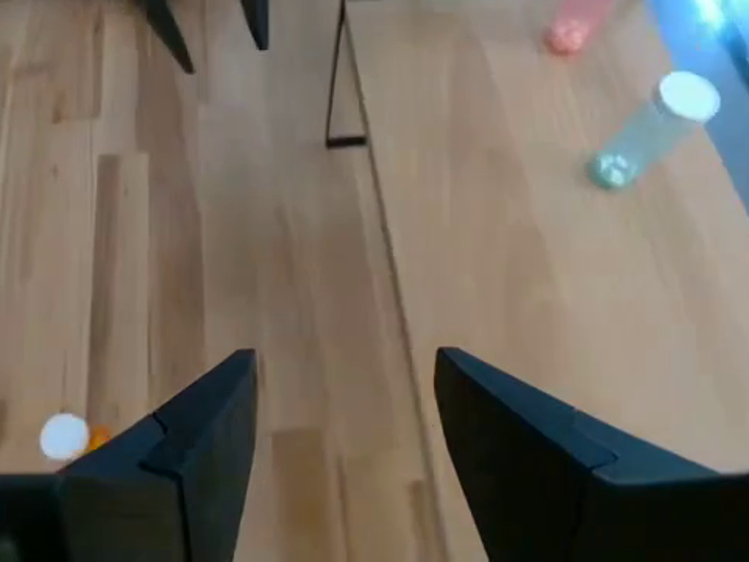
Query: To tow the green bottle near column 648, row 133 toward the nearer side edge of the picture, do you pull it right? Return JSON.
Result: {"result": "yes"}
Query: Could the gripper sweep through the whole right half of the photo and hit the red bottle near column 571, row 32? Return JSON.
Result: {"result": "yes"}
